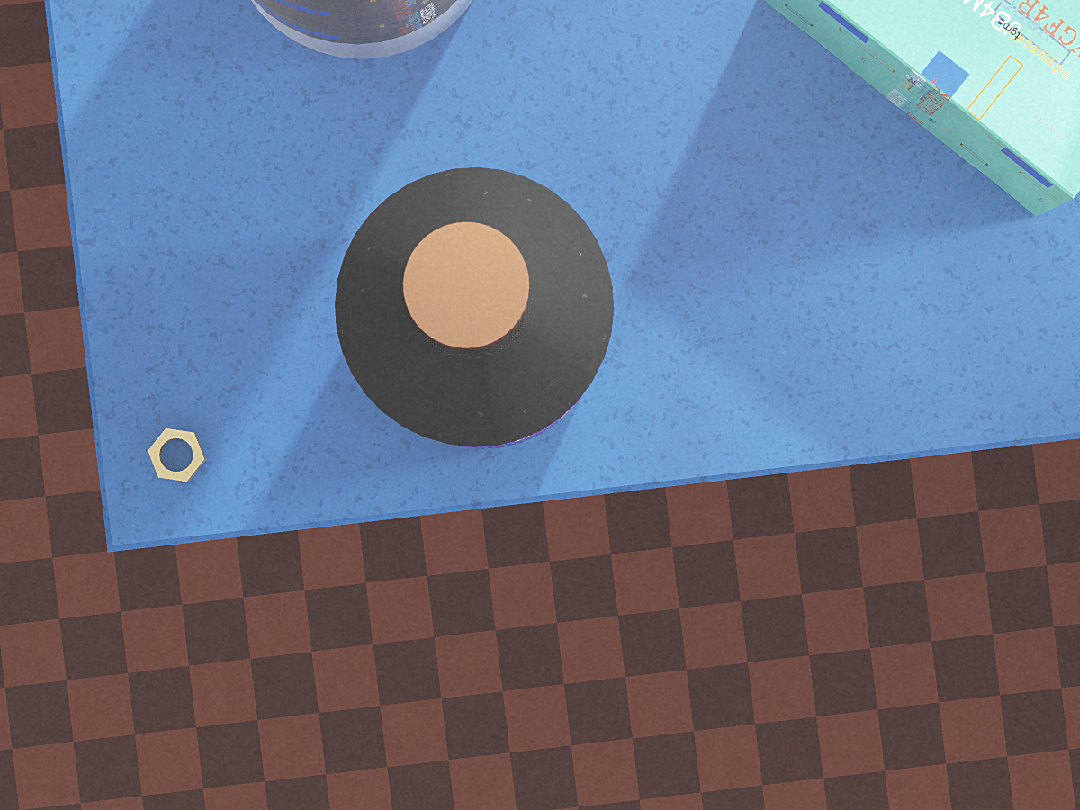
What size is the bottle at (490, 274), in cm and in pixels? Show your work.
Physical size ≈ 7.5 cm
Edges: (412, 430), (536, 183)
Size in pixels = sqrt((536 - 412)^2 + (430 - 183)^2) = 276 px
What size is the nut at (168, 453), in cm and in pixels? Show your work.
Physical size ≈ 1.9 cm
Edges: (148, 450), (206, 459)
Size in pixels = sqrt((206 - 148)^2 + (459 - 450)^2) = 59 px
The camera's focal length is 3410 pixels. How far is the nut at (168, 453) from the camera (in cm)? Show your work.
Distance from the camera = focal length * physical size / size in pixels = 3410 * 1.9 / 59 = 109.8 cm
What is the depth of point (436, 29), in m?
1.099
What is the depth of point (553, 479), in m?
1.112
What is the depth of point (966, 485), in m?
1.925
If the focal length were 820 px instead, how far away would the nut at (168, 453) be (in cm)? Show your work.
Distance from the camera = focal length * physical size / size in pixels = 820 * 1.9 / 59 = 26.4 cm
